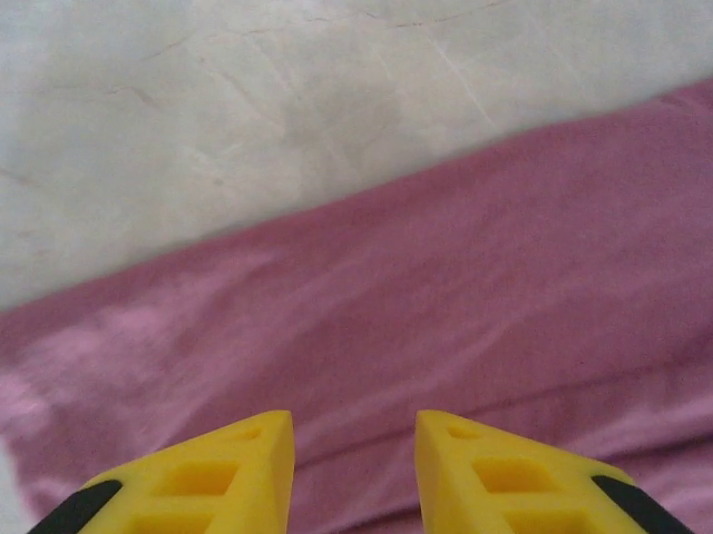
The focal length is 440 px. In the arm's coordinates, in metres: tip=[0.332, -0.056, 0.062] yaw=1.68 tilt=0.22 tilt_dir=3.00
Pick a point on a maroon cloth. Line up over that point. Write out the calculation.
Maroon cloth: pixel (446, 279)
Going straight down, the gripper lands at: (345, 355)
Error right in the picture ≈ 0.030 m
Error up in the picture ≈ 0.023 m
Picture right, in the arm's axes = (cos(yaw), sin(yaw)) = (cos(1.68), sin(1.68)) = (-0.109, 0.994)
Picture up, in the arm's axes = (-sin(yaw), cos(yaw)) = (-0.994, -0.109)
Move = error right × picture right + error up × picture up = 0.030 × (-0.109, 0.994) + 0.023 × (-0.994, -0.109) = (-0.026, 0.027) m
Target = tip + move = (0.332, -0.056) + (-0.026, 0.027) = (0.306, -0.029) m
Length of the move = √((-0.026)² + 0.027²) = 0.037 m
Lined up before the move (within 0.02 m)? 0.037 ≥ 0.02, so no
